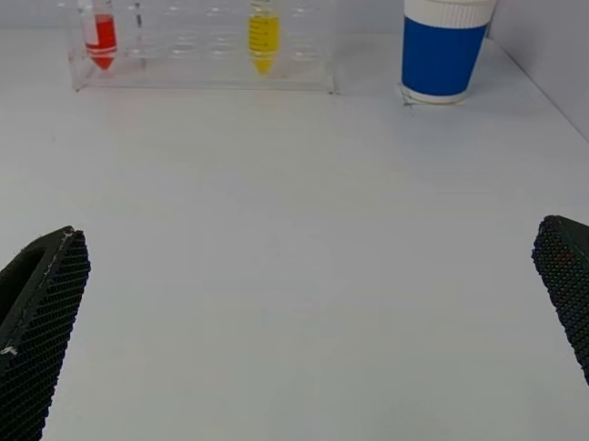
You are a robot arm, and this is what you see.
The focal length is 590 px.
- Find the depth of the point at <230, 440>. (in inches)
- roughly 9.6in
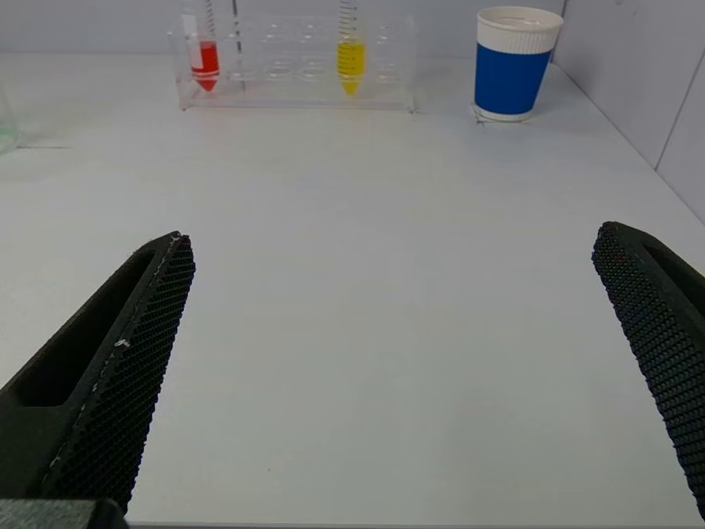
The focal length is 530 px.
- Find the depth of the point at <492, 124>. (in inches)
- roughly 20.4in
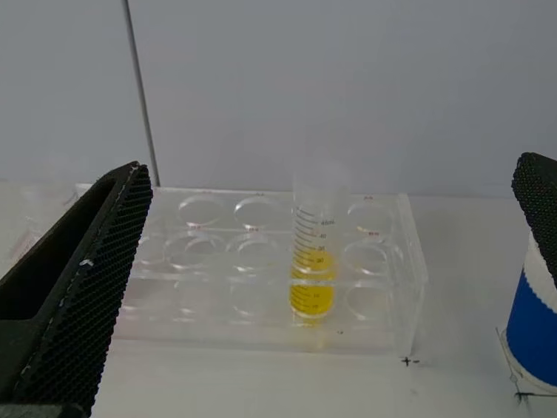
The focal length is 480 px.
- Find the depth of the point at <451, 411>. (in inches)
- roughly 11.0in
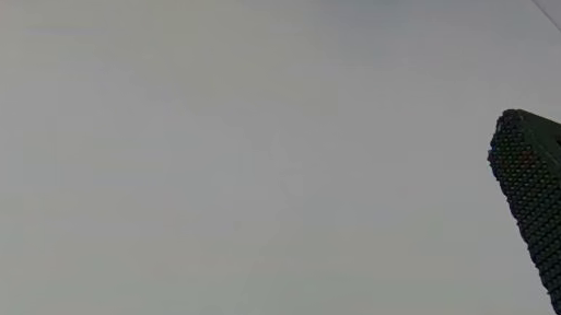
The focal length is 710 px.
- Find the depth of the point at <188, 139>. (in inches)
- roughly 14.3in
